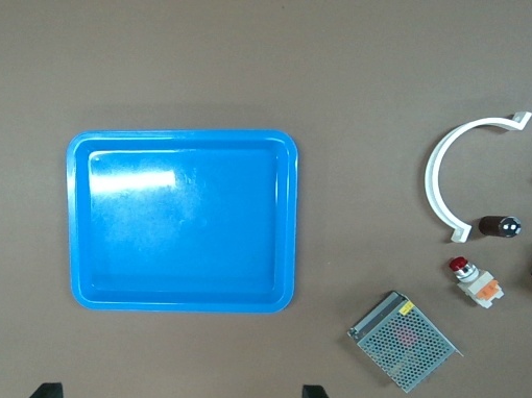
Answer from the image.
The span of the blue tray near (182, 214) from edge to edge is thirty-three centimetres.
